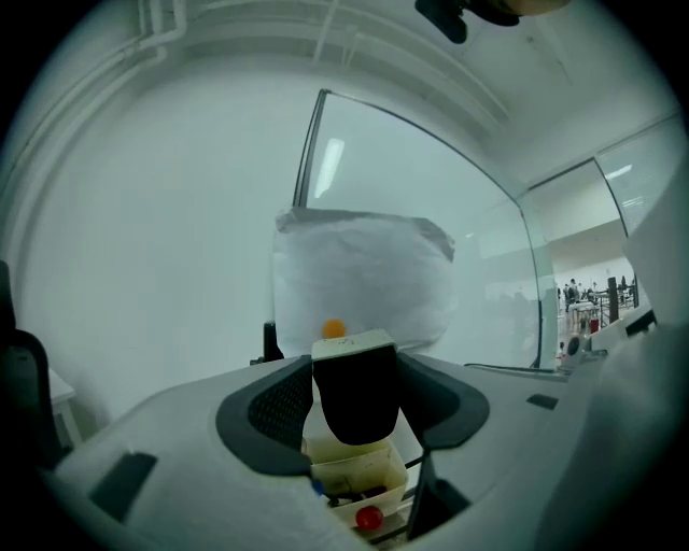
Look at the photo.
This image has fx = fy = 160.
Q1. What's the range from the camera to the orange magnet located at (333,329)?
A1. 207 mm from the camera.

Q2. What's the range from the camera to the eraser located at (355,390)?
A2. 98 mm from the camera.

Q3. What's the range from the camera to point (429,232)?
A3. 262 mm from the camera.

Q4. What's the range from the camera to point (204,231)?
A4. 180 mm from the camera.

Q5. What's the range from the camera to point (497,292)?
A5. 378 mm from the camera.

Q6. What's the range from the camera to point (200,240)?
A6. 178 mm from the camera.

